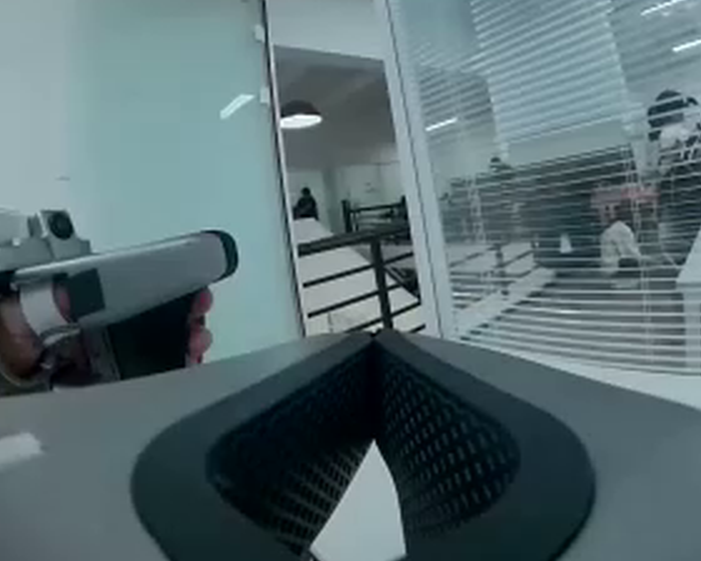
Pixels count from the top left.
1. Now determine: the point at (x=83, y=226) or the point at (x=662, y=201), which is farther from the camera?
point at (x=83, y=226)
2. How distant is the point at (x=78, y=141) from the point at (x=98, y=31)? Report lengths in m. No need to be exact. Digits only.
0.5
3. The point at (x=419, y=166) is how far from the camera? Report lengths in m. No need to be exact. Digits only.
1.0
